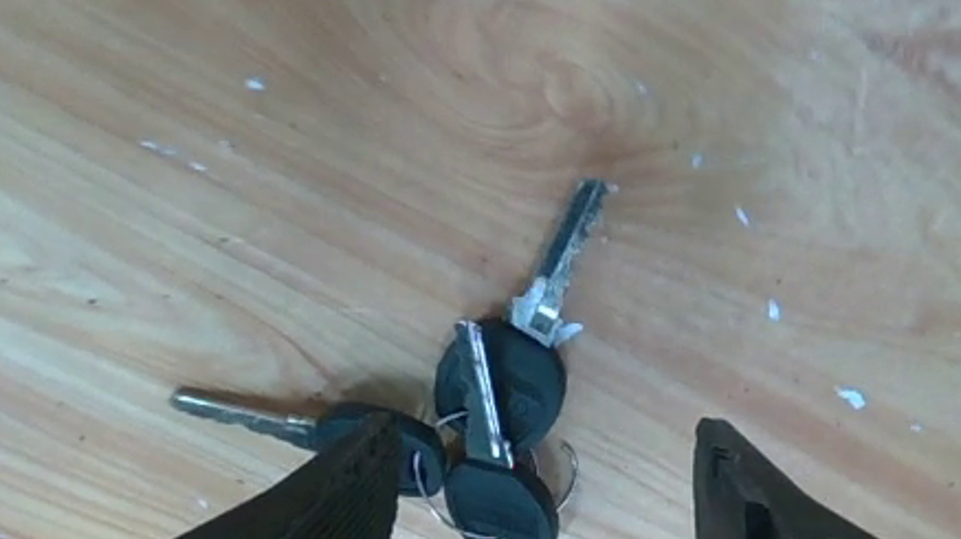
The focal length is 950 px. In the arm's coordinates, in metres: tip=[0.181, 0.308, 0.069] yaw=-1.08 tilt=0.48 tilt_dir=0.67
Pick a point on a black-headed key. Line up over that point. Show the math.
Black-headed key: pixel (528, 335)
Where the gripper would land: (581, 320)
Offset right in the picture: about -0.010 m
Offset up in the picture: about -0.002 m
Picture right, in the arm's axes = (cos(yaw), sin(yaw)) = (cos(-1.08), sin(-1.08)) = (0.471, -0.882)
Picture up, in the arm's axes = (-sin(yaw), cos(yaw)) = (0.882, 0.471)
Move = offset right * picture right + offset up * picture up = -0.010 * (0.471, -0.882) + (-0.002) * (0.882, 0.471) = (-0.006, 0.008) m
Target = tip + move = (0.181, 0.308) + (-0.006, 0.008) = (0.175, 0.316) m
Distance to move = sqrt((-0.006)^2 + 0.008^2) = 0.010 m
Lined up already (within 0.02 m)? 0.010 < 0.02, so yes
